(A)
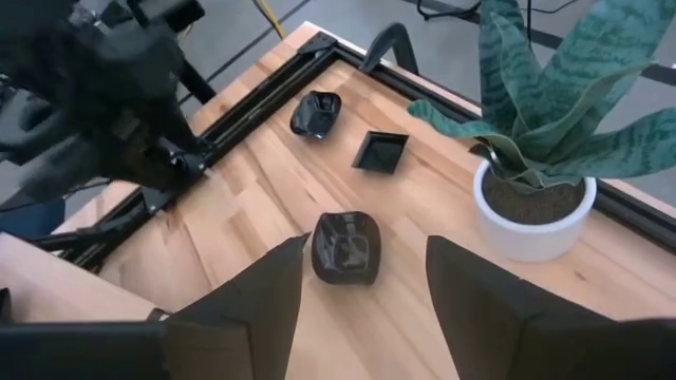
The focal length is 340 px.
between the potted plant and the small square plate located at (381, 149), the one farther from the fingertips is the small square plate.
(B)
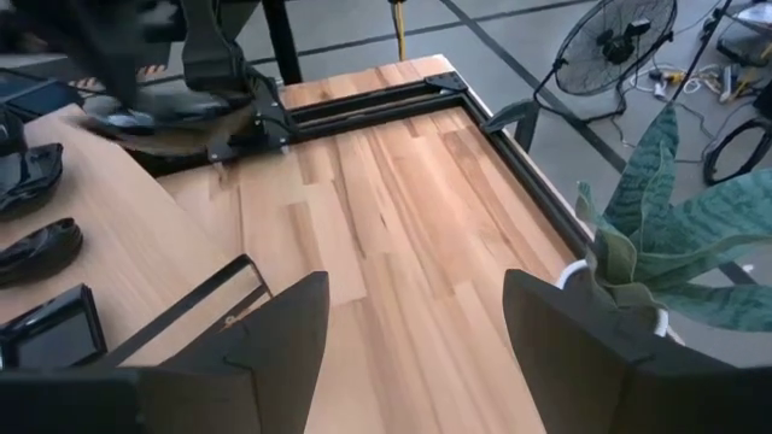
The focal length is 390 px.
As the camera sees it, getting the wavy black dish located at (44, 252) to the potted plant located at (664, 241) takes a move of 0.480 meters to the right, 0.009 meters up and 0.006 meters back.
